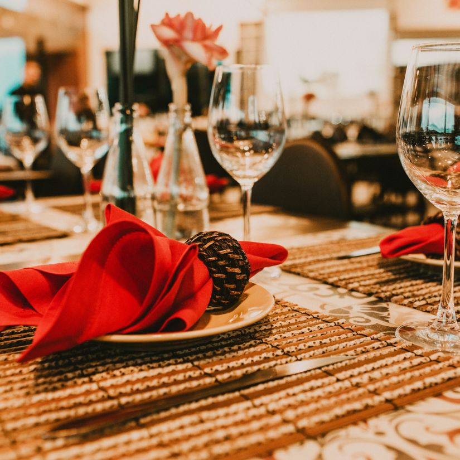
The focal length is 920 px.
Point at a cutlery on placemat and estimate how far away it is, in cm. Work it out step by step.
Position in the image: (183, 397)
Opposite edges: (45, 435), (350, 357)
Span in pixels = √((350 - 45)² + (435 - 357)²) = 315 px
True span ≈ 20.8 cm
Distance = focal length · true span / span in pixels = 920 · 20.8 / 315 = 60.7 cm
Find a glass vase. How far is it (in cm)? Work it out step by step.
Position in the image: (182, 180)
Opposite edges: (179, 108), (183, 240)
Span in pixels = √((183 - 179)² + (240 - 108)²) = 132 px
True span ≈ 14.6 cm
Distance = focal length · true span / span in pixels = 920 · 14.6 / 132 = 101.8 cm
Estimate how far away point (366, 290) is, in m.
0.821
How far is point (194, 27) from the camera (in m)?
0.947
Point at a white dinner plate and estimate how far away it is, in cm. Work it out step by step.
Position in the image: (206, 324)
Opposite edges: (95, 339), (274, 301)
Span in pixels = √((274 - 95)² + (339 - 301)²) = 183 px
True span ≈ 13.8 cm
Distance = focal length · true span / span in pixels = 920 · 13.8 / 183 = 69.4 cm
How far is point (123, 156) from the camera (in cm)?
98.0
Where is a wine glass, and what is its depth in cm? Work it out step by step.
Position in the image: (246, 125)
Opposite edges: (246, 66), (247, 240)
Span in pixels = √((247 - 246)² + (240 - 66)²) = 174 px
True span ≈ 16.5 cm
Distance = focal length · true span / span in pixels = 920 · 16.5 / 174 = 87.2 cm
